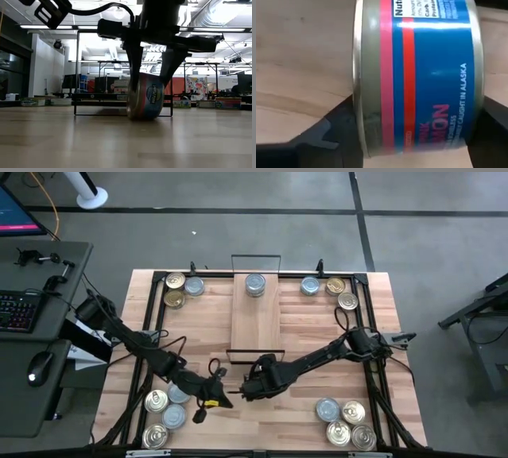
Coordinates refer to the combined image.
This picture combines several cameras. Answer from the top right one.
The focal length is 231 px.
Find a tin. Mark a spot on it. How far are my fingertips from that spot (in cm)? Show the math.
Where the fingertips would meet: at (417, 98), depth ≈ 10.9 cm
Tin: at (416, 65), depth ≈ 7.5 cm
Ahead = object depth − fingertip depth = 7.5 − 10.9 = -3.4 cm
Right of the fingertips ≈ -0.4 cm
Down from the fingertips ≈ -1.6 cm
Straight-line distance = √(ahead² + right² + down²) = √((-3.4)² + (-0.4)² + (-1.6)²) = 3.8 cm
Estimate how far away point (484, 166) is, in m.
0.078
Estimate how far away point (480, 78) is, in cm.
7.8
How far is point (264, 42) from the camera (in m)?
0.164
